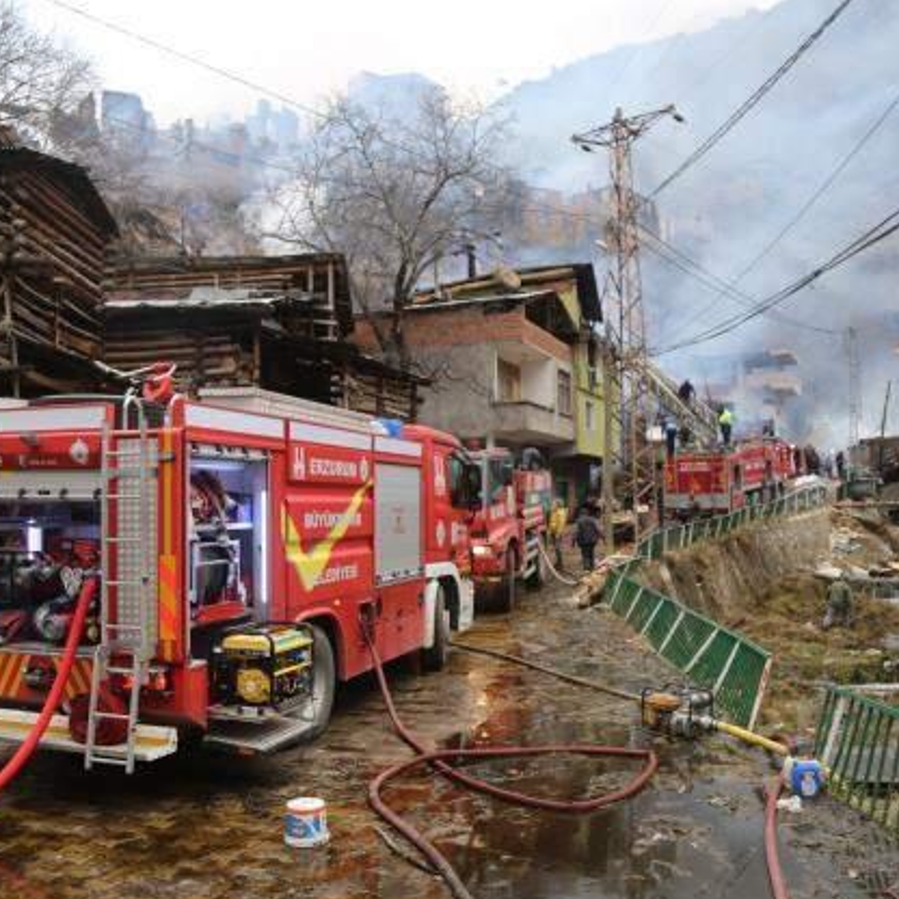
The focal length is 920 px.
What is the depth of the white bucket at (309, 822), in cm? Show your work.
Opposite edges: (306, 796), (306, 848)
Real size ≈ 31.8 cm
Size in pixels = 848 − 796 = 52 px
Distance from the camera = focal length × real size ÷ size in pixels = 920 × 31.8 ÷ 52 = 562.6 cm
